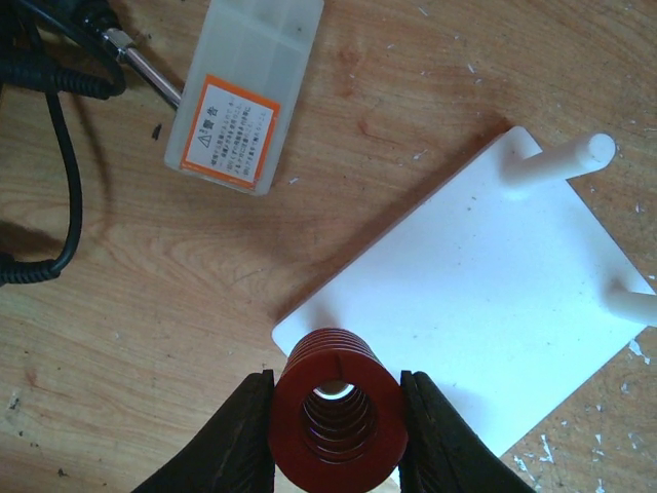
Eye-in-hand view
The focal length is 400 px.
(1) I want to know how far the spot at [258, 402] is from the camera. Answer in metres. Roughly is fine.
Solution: 0.08 m.
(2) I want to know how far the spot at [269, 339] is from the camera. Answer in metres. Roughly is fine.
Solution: 0.20 m.
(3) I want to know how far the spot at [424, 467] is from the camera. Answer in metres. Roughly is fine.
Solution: 0.07 m.
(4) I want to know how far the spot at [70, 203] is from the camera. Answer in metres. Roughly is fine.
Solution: 0.18 m.
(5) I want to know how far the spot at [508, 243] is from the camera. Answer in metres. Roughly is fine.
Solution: 0.19 m.
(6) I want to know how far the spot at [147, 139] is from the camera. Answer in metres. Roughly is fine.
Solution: 0.20 m.
